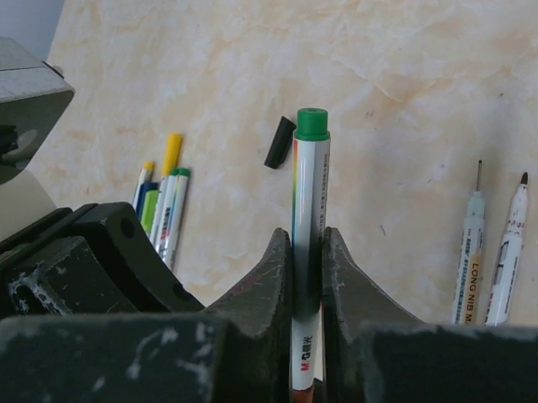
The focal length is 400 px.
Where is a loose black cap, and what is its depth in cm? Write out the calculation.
Pixel: (280, 142)
Opposite edges: (272, 168), (290, 120)
Span in pixels = √((290 − 272)² + (168 − 120)²) = 51 px
Physical span ≈ 3.9 cm
Depth = focal length × physical span ÷ span in pixels = 400 × 3.9 ÷ 51 = 30.6 cm
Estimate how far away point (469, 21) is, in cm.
26.2
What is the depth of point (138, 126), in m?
0.43
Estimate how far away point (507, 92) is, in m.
0.24
